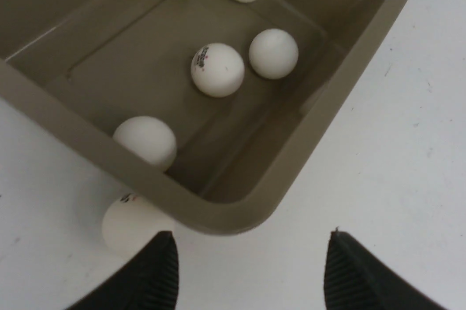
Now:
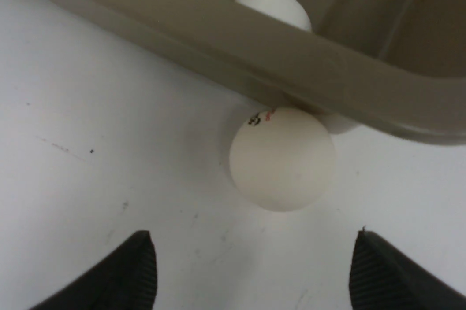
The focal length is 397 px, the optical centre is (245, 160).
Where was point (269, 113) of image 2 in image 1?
[135, 196]
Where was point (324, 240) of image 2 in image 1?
hidden
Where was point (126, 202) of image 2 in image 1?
[18, 239]
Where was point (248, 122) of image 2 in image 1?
[120, 199]
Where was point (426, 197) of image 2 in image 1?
[227, 266]
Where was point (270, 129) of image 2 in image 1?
[133, 208]
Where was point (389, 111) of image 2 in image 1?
[183, 217]
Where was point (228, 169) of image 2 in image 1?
[101, 227]
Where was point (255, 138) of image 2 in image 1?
[122, 211]
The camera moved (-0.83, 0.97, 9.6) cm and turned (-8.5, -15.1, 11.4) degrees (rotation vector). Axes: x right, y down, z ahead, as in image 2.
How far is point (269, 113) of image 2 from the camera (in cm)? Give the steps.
Same point in image 1: (135, 196)
Lens distortion: small
Without the rotation = (135, 196) rotated by (8.5, 15.1, -11.4) degrees = (245, 147)
Shift in y = 147 − 113 = 34 px
Pixels from centre = 147 − 160 = -13 px
Depth = (focal length × move down − pixels from centre × move ahead) ÷ shift = (397 × 0.97 − (-13) × 9.6) ÷ 34 = (385.09 − (-124.8)) ÷ 34 = 509.89 ÷ 34 = 15.0 cm
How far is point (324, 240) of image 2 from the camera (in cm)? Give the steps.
Same point in image 1: hidden, so can't triangulate
Estimated depth ≈ 16.5 cm
